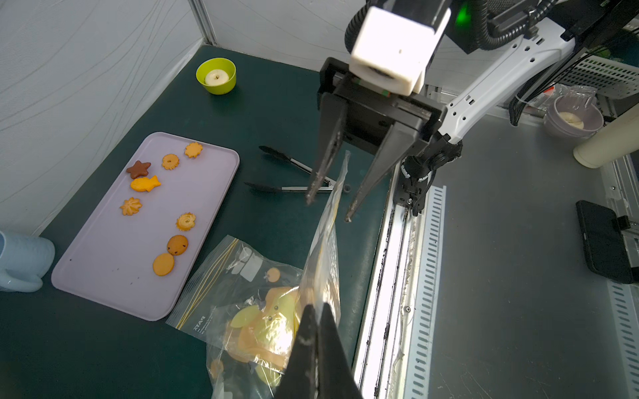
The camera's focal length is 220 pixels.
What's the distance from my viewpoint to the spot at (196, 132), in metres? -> About 0.617 metres.
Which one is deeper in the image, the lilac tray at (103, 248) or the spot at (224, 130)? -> The spot at (224, 130).
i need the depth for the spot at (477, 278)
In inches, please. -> About 18.3 inches.
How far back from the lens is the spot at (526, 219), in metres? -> About 0.516 metres.
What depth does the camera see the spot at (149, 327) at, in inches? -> About 16.7 inches.
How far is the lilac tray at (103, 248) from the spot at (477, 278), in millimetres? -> About 796 millimetres.
